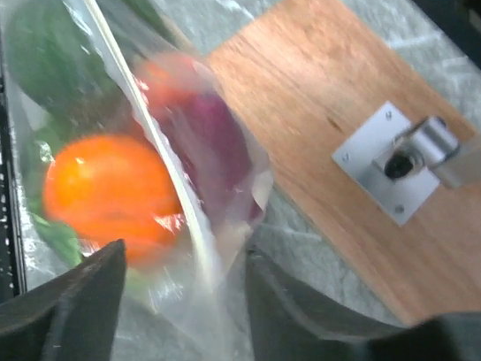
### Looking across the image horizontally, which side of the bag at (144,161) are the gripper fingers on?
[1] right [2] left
[1]

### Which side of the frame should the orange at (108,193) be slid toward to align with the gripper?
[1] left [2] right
[2]

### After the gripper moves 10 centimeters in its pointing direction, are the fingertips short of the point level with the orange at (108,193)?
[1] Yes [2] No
[2]

